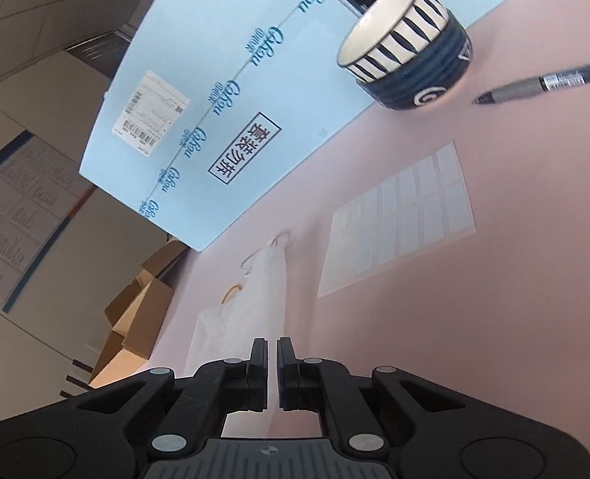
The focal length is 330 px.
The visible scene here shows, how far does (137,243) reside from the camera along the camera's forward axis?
208.1cm

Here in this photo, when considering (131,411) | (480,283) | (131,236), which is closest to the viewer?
(131,411)

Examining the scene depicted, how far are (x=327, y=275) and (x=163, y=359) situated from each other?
31.5 cm

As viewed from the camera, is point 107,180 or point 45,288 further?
point 45,288

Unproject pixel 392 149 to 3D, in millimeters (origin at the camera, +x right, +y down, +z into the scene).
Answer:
(84, -78, 272)

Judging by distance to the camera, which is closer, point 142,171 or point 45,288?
point 142,171

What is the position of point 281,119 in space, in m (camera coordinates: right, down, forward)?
(-0.015, -0.155, 0.412)

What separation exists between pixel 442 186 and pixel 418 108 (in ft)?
0.380

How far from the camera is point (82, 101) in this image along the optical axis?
2.308 m

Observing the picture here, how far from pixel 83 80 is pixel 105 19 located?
3.642ft

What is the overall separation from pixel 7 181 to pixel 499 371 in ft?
7.966

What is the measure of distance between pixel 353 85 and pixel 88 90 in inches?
121.14

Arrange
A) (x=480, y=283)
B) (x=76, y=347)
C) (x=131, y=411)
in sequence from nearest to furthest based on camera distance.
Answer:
(x=131, y=411), (x=480, y=283), (x=76, y=347)

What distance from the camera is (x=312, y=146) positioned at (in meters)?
0.433

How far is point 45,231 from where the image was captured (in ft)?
5.292

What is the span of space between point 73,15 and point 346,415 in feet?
12.126

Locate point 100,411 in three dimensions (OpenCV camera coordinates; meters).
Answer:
(-0.045, 0.040, 0.061)

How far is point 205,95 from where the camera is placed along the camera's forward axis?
0.398m

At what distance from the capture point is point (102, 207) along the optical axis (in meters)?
2.006

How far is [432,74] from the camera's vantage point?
0.232m

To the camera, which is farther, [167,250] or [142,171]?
[167,250]

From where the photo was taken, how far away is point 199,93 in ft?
1.300

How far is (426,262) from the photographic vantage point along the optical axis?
0.174 m
